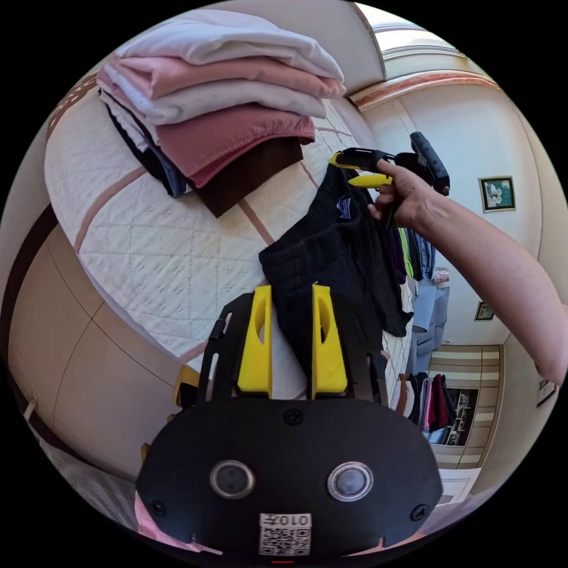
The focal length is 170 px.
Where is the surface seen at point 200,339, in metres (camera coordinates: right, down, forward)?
(-0.092, 0.055, 0.162)

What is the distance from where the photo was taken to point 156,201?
114 mm

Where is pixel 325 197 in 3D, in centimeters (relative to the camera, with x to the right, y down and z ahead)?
(7.7, -17.1, 28.0)

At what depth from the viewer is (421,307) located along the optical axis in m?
1.81

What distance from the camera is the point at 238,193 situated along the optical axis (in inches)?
5.45

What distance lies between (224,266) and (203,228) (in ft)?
0.15

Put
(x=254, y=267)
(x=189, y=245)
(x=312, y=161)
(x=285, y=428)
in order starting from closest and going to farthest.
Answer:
(x=285, y=428)
(x=189, y=245)
(x=254, y=267)
(x=312, y=161)

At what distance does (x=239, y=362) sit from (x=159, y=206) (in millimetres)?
154

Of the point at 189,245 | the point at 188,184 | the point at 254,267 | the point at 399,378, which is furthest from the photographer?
the point at 399,378

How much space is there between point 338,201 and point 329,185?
0.04 m

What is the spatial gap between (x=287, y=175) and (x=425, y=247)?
573 mm

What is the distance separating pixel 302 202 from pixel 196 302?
22.1cm

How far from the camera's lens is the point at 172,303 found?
140mm

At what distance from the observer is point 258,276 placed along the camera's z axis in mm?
190

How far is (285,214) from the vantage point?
0.22 metres

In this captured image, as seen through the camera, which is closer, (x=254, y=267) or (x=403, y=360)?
(x=254, y=267)

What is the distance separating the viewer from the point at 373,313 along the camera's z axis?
1.286ft

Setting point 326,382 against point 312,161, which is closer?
point 326,382

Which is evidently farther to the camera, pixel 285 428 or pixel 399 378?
pixel 399 378

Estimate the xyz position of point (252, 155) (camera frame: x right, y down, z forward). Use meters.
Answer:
(-0.032, -0.136, 0.135)

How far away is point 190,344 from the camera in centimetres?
16.1

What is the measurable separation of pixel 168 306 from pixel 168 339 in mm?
44

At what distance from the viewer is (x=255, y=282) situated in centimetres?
18.7
